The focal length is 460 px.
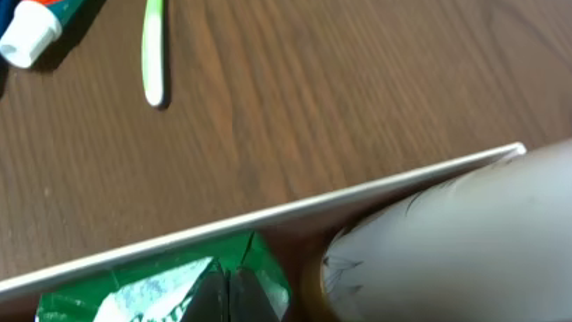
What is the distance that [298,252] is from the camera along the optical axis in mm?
198

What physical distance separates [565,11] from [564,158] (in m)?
0.36

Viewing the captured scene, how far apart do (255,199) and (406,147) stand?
9.8cm

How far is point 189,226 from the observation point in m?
0.20

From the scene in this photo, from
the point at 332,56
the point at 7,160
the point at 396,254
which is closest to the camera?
the point at 396,254

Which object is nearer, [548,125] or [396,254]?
[396,254]

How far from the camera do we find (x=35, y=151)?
0.595 feet

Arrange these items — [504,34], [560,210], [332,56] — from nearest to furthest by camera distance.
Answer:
[560,210] → [332,56] → [504,34]

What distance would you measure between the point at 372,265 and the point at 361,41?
0.570ft

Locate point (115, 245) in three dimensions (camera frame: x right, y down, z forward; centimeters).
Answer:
(-7.0, 3.5, 18.1)

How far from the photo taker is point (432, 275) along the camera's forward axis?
122 millimetres

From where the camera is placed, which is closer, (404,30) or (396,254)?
(396,254)

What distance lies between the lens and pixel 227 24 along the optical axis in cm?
24.9

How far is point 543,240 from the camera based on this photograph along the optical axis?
0.09 meters

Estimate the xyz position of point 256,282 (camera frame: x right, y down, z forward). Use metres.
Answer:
(-0.006, 0.023, 0.087)

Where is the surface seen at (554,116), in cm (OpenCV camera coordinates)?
(17.7, -3.0, 32.4)

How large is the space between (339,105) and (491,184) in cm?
15.1

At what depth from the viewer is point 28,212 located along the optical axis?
17.2 centimetres

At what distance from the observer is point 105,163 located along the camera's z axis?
0.19m

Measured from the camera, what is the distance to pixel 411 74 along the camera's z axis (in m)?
0.29

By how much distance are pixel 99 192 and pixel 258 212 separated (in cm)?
7.1

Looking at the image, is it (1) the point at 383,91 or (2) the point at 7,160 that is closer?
(2) the point at 7,160

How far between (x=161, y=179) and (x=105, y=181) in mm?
24
